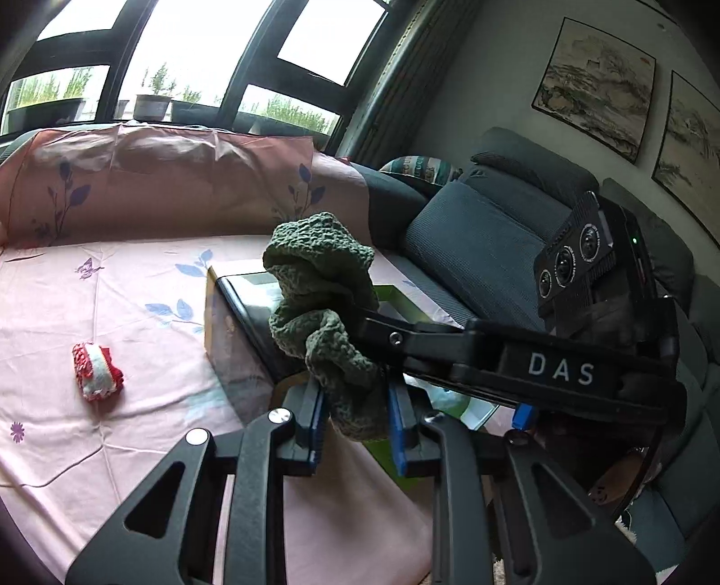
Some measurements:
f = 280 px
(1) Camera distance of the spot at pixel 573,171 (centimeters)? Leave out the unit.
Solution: 77.6
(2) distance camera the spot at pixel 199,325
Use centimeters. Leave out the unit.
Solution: 32.0
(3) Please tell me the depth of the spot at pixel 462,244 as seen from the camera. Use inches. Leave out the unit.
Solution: 32.8
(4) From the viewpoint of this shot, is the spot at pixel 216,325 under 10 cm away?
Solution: No
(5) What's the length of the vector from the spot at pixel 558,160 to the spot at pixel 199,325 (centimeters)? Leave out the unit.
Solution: 126.9
